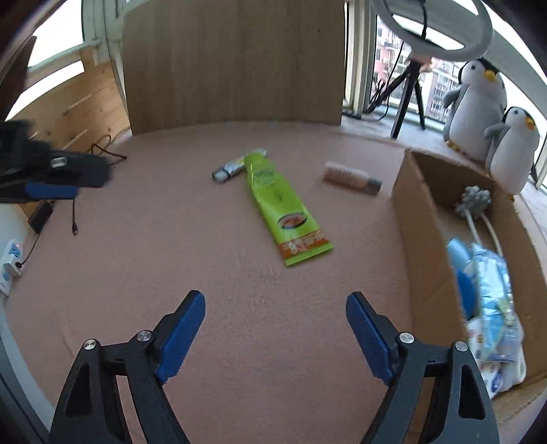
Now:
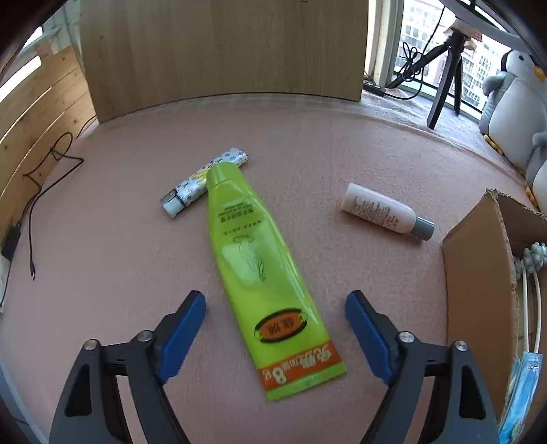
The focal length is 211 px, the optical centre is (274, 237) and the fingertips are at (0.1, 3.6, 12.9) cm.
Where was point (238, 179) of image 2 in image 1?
[265, 159]
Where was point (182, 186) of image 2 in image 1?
[227, 165]
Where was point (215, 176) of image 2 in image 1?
[249, 158]
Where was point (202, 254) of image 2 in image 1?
[242, 197]
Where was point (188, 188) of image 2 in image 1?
[231, 166]
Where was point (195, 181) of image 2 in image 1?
[235, 164]
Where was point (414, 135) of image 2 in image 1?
[380, 143]
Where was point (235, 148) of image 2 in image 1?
[258, 149]
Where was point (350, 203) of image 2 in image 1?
[327, 171]
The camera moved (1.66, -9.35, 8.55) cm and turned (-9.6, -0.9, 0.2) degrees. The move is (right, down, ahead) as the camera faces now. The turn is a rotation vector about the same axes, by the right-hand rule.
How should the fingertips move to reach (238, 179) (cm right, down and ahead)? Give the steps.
Match in image 1: (265, 159)
Lens distortion: too large to triangulate
Depth by eye ≈ 13.7 cm
Right of the camera = (x - centre x) × depth / focal length = (238 - 274) × 13.7 / 211 = -2.3 cm
Down from the camera = (y - centre y) × depth / focal length = (179 - 237) × 13.7 / 211 = -3.8 cm
Offset = (right, down, depth) - fingertips = (-2.3, -3.8, 13.7) - (0.1, 3.6, 12.9) = (-2.4, -7.4, 0.8) cm
Between the fingers? no
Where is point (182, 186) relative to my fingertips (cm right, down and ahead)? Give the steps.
Match in image 1: (227, 165)
Lens distortion: small
Corrected for the turn = (227, 165) rotated by (9.6, 0.9, -0.2) degrees = (227, 123)
Parallax in y = 123 - 186 = -63 px
Pixels from centre = 123 - 237 = -114 px
Depth = (focal length × move down - pixels from centre × move ahead) / parallax = (211 × (-9.35) - (-114) × 8.55) / (-63) = (-1972.85 - (-974.7)) / (-63) = -998.15 / (-63) = 15.8 cm
Right of the camera ≈ -7.5 cm
Down from the camera ≈ -4.2 cm
Offset = (right, down, depth) - fingertips = (-7.5, -4.2, 15.8) - (0.1, 3.6, 12.9) = (-7.6, -7.8, 2.9) cm
Between the fingers? no
